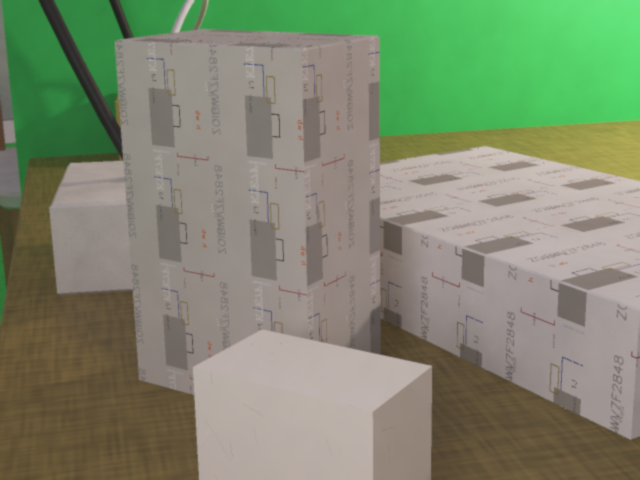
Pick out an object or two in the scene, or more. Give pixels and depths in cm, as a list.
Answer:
- box (250, 191): 43.2 cm

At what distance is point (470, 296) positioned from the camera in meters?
0.50

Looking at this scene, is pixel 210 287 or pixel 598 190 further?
pixel 598 190

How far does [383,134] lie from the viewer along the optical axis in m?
1.09

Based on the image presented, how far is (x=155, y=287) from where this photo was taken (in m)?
0.47

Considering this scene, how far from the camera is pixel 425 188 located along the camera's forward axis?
61.7cm

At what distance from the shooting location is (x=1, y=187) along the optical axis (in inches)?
68.73

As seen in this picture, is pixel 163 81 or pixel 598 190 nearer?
pixel 163 81

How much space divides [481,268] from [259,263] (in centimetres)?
11.4

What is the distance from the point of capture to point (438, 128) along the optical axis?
3.627 ft

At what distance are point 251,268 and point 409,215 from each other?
142 millimetres

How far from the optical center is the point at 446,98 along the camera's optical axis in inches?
43.25

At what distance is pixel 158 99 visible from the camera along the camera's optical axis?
0.45 m

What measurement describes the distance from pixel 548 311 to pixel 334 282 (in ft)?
0.31

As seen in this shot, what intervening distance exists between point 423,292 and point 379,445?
203 mm

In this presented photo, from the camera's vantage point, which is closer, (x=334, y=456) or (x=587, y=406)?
(x=334, y=456)

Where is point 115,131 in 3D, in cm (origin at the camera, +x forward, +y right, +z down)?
(65.5, -12.8, -6.8)

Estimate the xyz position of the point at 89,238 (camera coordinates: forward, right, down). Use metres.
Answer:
(0.611, -0.134, -0.001)
